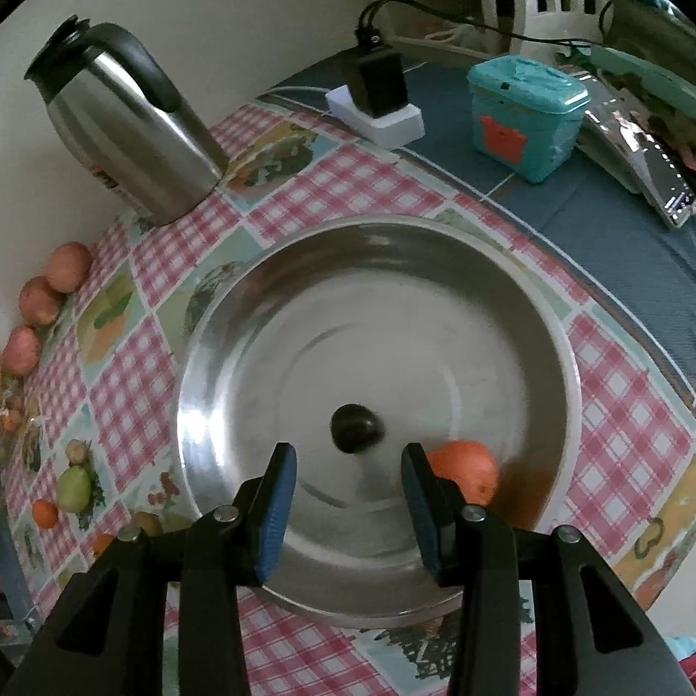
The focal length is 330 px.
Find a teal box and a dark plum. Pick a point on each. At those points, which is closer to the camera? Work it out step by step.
Teal box: pixel (527, 116), depth ≈ 14.5 cm
Dark plum: pixel (354, 428), depth ≈ 16.9 cm
Comparison: 14.5 < 16.9
Closer: teal box
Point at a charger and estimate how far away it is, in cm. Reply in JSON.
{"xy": [376, 101], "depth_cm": 20.4}
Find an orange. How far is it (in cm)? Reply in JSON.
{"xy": [466, 471], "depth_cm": 13.5}
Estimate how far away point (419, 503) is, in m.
0.09
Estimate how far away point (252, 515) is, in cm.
7.9
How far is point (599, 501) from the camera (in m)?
0.13
